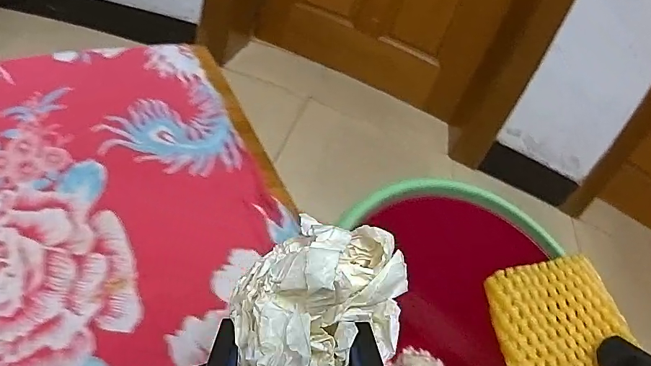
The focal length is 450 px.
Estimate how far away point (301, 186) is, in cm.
110.7
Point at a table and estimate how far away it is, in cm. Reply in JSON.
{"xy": [37, 245], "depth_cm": 20.2}
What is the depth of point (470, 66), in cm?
135.6
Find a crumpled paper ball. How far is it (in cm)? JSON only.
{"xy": [319, 313], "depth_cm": 11.1}
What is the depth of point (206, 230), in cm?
23.8
